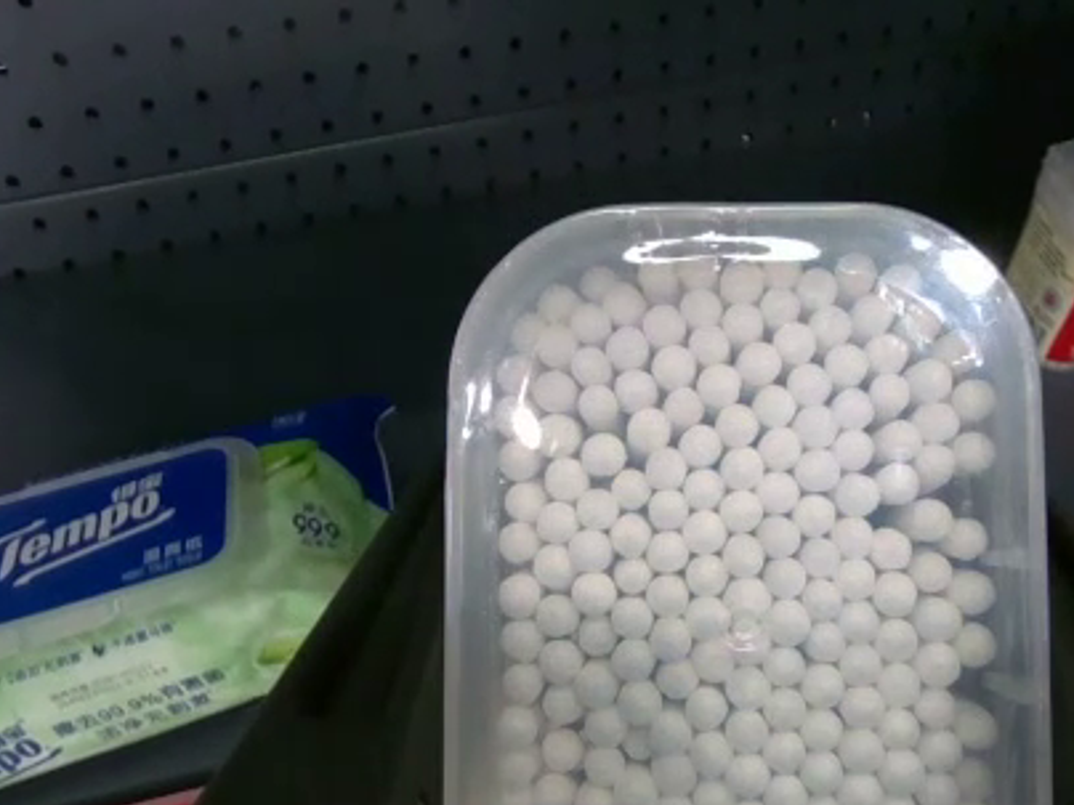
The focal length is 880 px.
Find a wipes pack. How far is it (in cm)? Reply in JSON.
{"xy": [91, 607], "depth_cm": 26.6}
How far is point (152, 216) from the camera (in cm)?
44.3
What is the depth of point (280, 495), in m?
0.298
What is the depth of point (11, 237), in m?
0.433
